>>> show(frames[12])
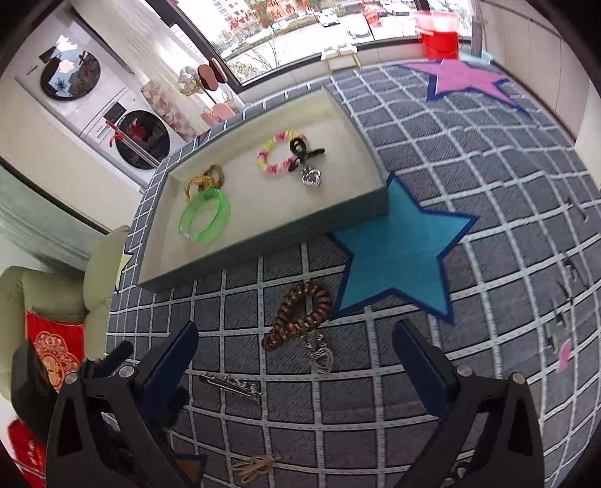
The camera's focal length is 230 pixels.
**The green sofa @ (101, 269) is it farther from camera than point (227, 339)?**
yep

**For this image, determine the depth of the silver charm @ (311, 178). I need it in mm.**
Close to 214 mm.

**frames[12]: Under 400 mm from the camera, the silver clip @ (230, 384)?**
yep

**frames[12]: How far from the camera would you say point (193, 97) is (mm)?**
About 1391 mm.

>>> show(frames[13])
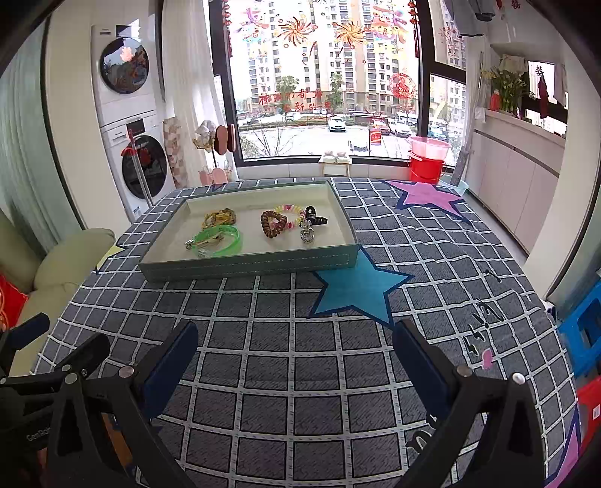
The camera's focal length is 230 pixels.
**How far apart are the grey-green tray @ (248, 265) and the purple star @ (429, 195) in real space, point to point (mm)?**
413 mm or so.

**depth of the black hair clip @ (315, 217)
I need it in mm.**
Looks like 347 mm.

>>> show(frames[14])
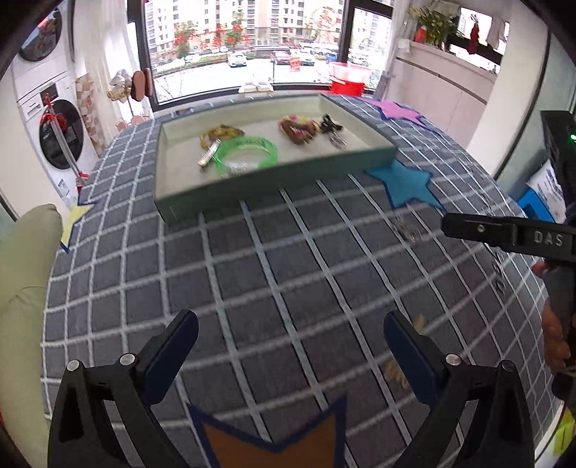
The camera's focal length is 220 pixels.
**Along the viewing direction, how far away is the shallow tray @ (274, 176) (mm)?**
211 mm.

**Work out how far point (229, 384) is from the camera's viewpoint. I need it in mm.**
It's 117 mm away.

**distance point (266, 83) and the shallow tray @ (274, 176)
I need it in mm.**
roughly 1837 mm

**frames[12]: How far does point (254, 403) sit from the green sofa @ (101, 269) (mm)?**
Somewhere around 744 mm.

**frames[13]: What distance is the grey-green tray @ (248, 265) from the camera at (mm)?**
268 mm or so.

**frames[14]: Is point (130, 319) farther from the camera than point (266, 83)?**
nope

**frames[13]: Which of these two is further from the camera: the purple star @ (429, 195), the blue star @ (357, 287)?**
I think the purple star.

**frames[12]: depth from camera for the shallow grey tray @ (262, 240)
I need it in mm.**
182 mm or so.

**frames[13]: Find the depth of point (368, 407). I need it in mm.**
It's about 149 mm away.

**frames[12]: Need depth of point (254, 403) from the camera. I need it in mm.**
Point (254, 403) sits about 155 mm away.

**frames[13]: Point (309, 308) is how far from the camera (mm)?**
Estimated at 237 mm.

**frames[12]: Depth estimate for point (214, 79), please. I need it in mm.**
It's 1214 mm away.

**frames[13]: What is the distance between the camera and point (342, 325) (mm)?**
Around 216 mm.

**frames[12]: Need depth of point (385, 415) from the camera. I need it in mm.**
Estimated at 115 mm.

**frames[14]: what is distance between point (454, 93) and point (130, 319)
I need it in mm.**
Around 1968 mm, point to point.

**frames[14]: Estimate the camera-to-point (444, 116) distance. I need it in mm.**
1244 mm or so.

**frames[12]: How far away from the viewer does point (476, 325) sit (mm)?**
That's 112 mm.

